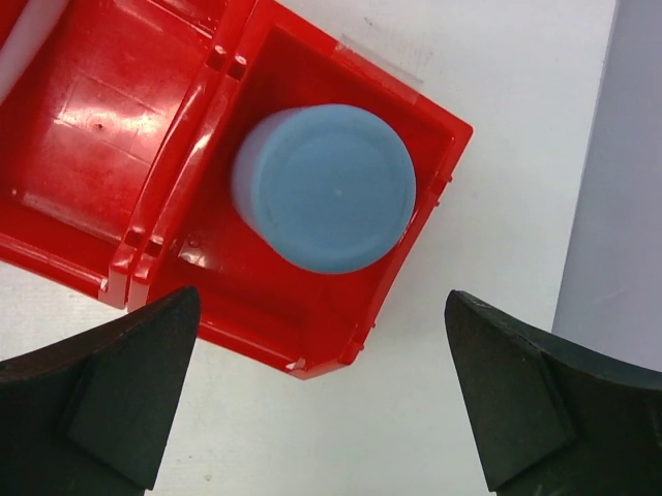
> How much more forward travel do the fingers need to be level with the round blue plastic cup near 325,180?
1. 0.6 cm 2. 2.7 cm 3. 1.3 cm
2.
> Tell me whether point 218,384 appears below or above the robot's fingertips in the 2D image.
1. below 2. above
1.
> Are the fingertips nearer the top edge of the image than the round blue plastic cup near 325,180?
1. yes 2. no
2.
